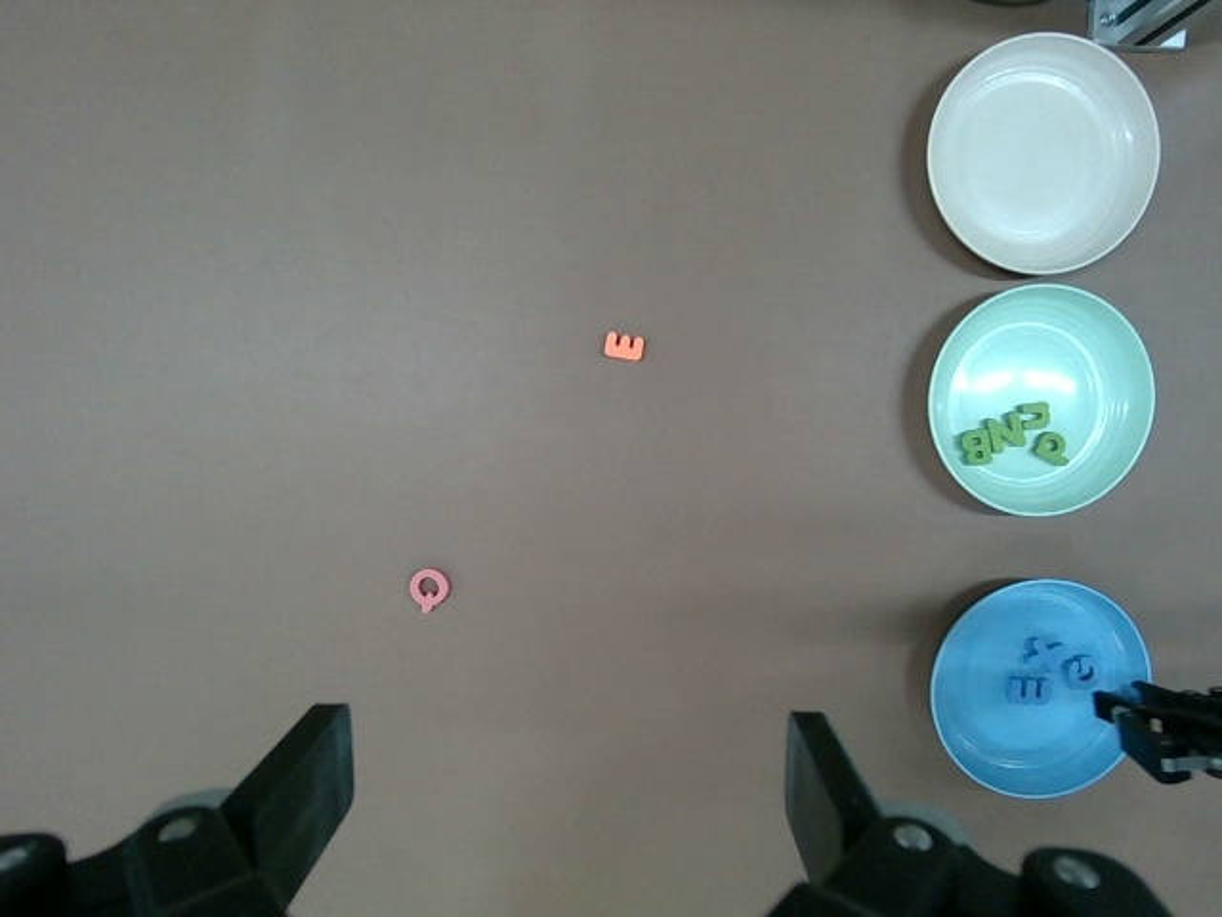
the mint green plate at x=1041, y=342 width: 19.4 centimetres
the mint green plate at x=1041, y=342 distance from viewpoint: 64.3 centimetres
